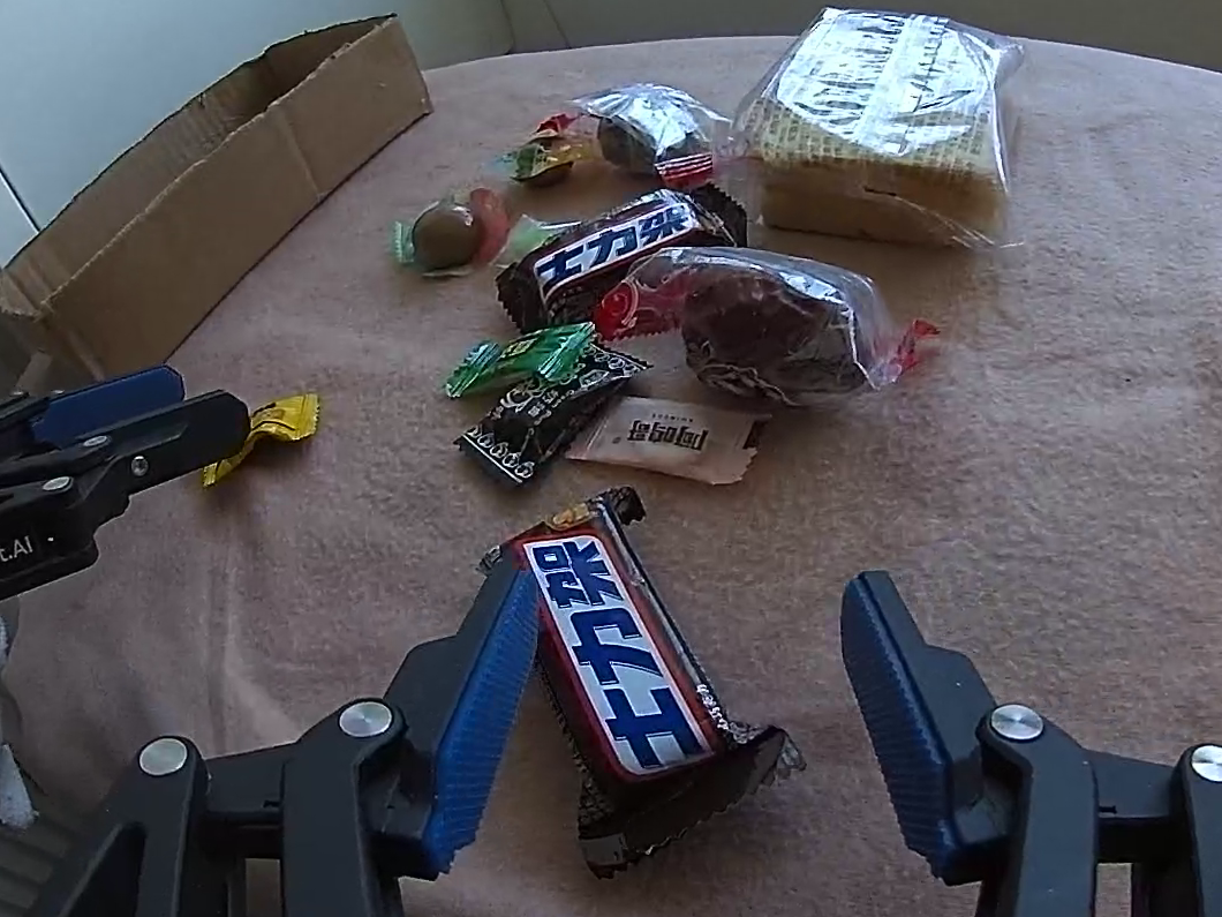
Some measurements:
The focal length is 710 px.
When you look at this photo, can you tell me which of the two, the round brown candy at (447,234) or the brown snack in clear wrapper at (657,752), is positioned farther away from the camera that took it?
the round brown candy

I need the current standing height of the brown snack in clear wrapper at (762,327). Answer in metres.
0.034 m

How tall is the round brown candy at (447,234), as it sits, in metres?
0.016 m

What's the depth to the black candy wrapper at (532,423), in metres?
0.178 m

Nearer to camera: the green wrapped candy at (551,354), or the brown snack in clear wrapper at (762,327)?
the brown snack in clear wrapper

